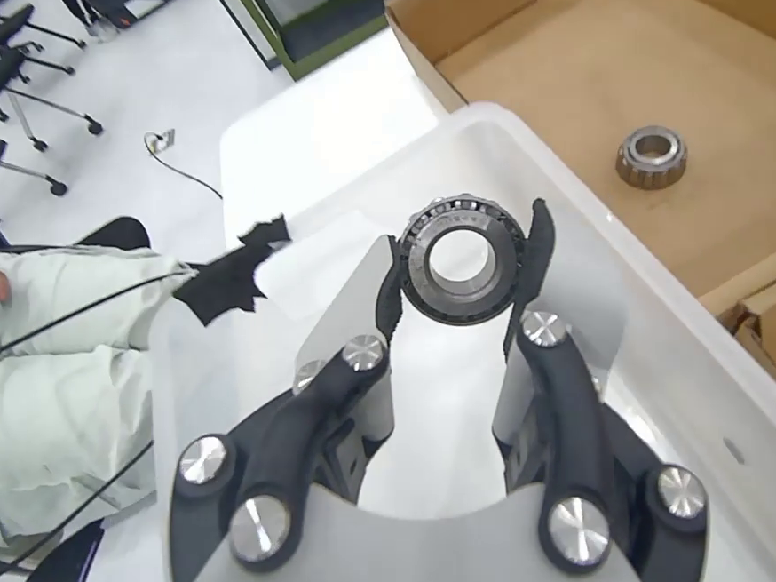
For this image, determine the depth of the small steel bearing at (x=652, y=158). Report lengths in cm.
24.5 cm
Does the small steel bearing at (x=652, y=158) have a width larger than 7 cm? (Y/N)
N
